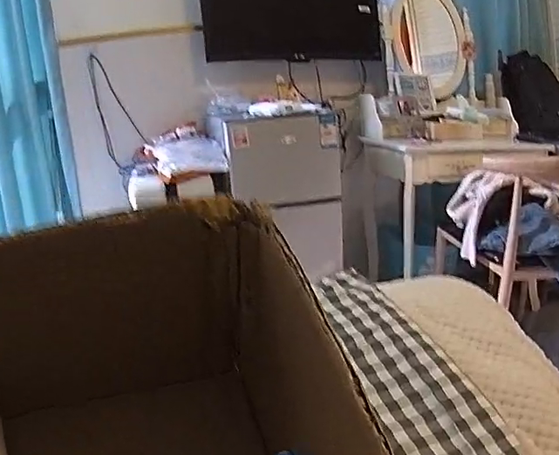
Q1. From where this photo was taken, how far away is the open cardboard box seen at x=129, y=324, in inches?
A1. Approx. 11.7 inches

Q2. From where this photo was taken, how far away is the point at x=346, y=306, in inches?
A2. Approx. 19.7 inches

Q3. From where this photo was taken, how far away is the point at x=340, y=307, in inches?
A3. Approx. 19.6 inches

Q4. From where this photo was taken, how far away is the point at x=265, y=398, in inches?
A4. Approx. 12.1 inches

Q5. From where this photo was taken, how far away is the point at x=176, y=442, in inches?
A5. Approx. 12.4 inches

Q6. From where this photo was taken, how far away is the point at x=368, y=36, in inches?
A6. Approx. 84.8 inches

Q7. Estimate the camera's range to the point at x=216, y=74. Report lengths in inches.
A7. Approx. 80.6 inches

